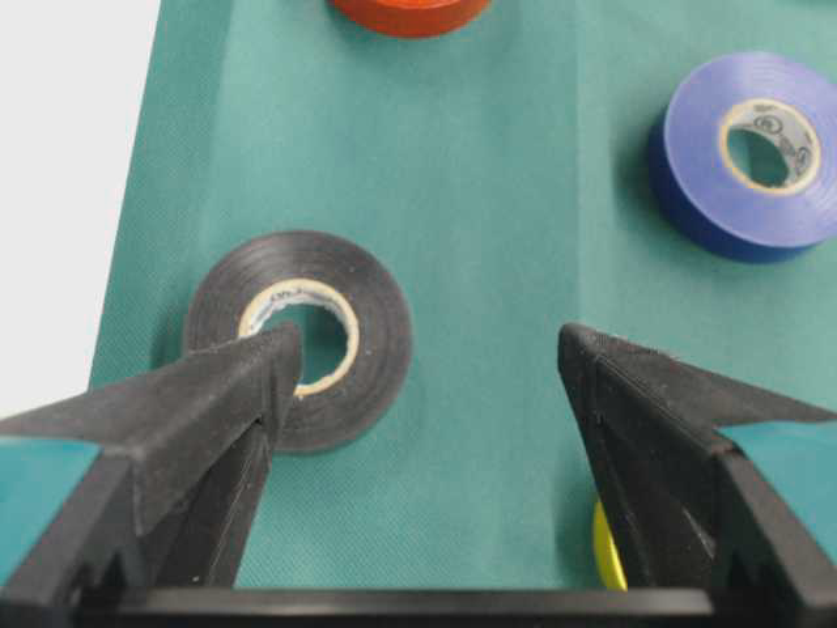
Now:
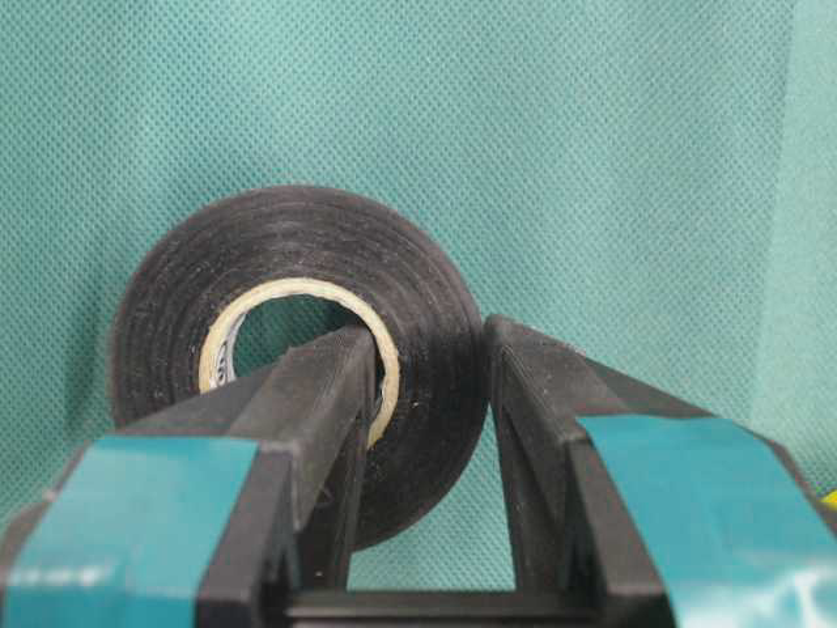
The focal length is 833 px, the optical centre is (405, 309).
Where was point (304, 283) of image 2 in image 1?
[302, 271]
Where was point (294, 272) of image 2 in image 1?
[297, 267]
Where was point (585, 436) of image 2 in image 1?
on the gripper
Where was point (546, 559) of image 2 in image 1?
on the gripper
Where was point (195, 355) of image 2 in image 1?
[237, 313]
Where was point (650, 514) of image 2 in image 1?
on the gripper
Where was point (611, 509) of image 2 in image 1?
on the gripper
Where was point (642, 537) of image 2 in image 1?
on the gripper
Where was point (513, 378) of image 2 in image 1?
on the gripper
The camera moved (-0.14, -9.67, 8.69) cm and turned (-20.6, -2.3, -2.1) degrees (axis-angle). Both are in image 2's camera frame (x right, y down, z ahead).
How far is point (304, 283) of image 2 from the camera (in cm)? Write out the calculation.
Match in image 1: (302, 271)
Lens distortion: small
Corrected for the turn = (302, 271) rotated by (20.6, 2.3, 2.1) degrees = (336, -51)
Disparity in y = -51 - 283 = -334 px
Pixels from centre = -51 - 309 = -360 px
Depth = (focal length * move down - pixels from centre * move ahead) / disparity = (833 * (-9.67) - (-360) * 8.69) / (-334) = (-8055.11 - (-3128.4)) / (-334) = -4926.71 / (-334) = 14.8 cm
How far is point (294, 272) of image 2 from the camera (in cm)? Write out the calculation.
Match in image 1: (297, 267)
Lens distortion: small
Corrected for the turn = (297, 267) rotated by (20.6, 2.3, 2.1) degrees = (331, -56)
Disparity in y = -56 - 272 = -328 px
Pixels from centre = -56 - 309 = -365 px
Depth = (focal length * move down - pixels from centre * move ahead) / disparity = (833 * (-9.67) - (-365) * 8.69) / (-328) = (-8055.11 - (-3171.85)) / (-328) = -4883.26 / (-328) = 14.9 cm
